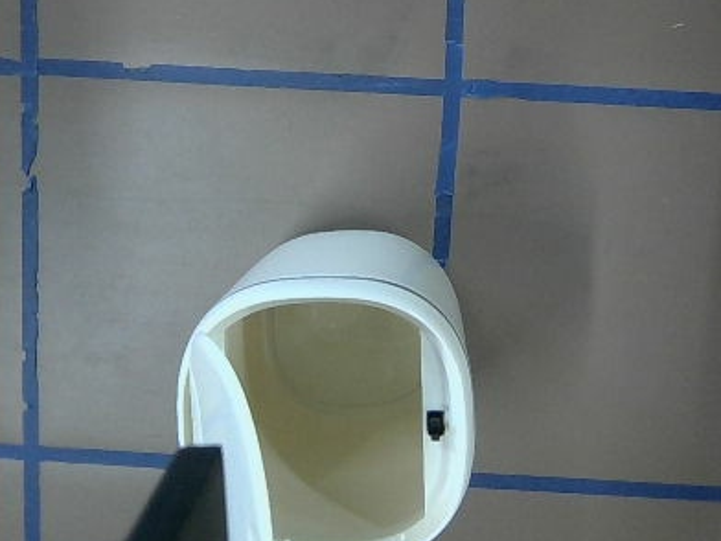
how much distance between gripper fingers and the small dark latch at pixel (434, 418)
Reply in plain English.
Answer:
Close to 21.6 cm.
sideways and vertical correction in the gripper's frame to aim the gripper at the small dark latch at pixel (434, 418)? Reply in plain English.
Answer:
Move the gripper 0.5 cm left and 7.6 cm down.
